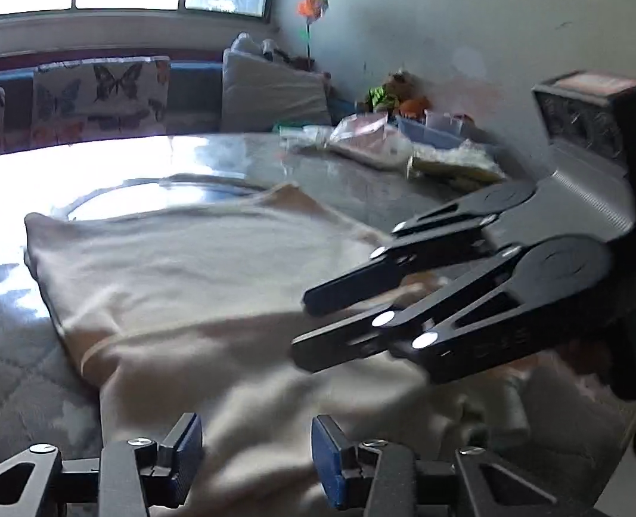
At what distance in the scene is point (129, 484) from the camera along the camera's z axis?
75 mm

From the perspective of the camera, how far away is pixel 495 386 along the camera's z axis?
227 mm

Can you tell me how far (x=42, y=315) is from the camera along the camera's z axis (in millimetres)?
235

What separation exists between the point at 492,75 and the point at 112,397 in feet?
6.92

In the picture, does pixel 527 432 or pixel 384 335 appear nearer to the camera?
pixel 384 335

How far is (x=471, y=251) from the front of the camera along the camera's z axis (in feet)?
0.73

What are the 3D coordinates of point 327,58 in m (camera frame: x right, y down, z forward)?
(0.092, -1.266, 2.605)

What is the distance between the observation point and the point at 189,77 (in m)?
1.94

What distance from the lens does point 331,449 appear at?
11.1 centimetres

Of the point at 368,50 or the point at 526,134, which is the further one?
the point at 368,50

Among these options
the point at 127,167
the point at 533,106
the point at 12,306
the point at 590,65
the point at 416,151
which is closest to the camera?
the point at 12,306

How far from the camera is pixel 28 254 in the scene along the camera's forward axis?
11.34 inches

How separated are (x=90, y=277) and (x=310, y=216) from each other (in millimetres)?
237

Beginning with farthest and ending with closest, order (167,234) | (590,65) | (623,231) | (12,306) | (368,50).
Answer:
(368,50), (590,65), (167,234), (12,306), (623,231)

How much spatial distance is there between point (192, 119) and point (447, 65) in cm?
127.6

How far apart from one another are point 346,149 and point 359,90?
6.376 feet

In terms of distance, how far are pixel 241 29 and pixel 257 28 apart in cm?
13.5

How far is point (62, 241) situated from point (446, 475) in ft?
1.08

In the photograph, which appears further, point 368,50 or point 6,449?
point 368,50

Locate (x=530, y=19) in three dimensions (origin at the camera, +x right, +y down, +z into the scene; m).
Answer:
(0.972, -1.082, 1.604)

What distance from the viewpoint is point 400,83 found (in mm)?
2173

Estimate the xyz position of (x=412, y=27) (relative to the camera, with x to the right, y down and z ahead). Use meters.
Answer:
(0.532, -1.229, 2.098)

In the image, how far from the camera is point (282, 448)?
16.6 cm
